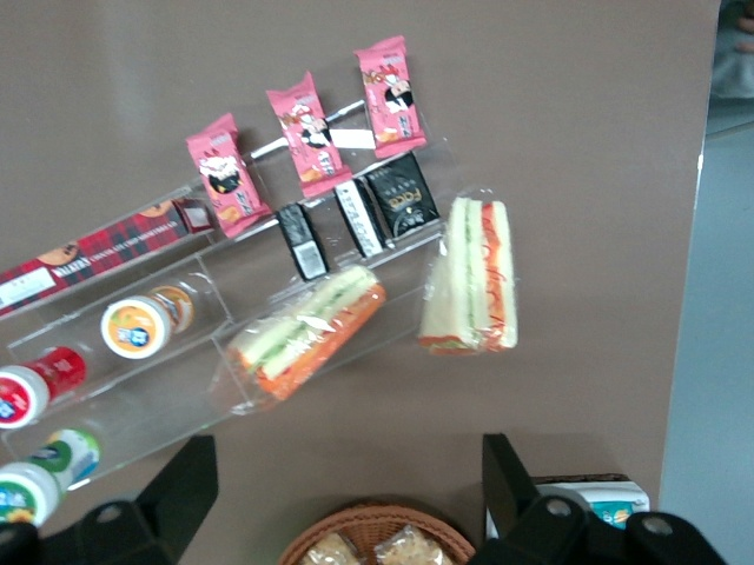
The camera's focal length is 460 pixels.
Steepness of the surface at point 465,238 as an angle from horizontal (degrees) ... 43 deg
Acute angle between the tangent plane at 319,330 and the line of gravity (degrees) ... 46 deg
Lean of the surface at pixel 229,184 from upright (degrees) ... 88 deg
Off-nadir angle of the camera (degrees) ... 8 deg
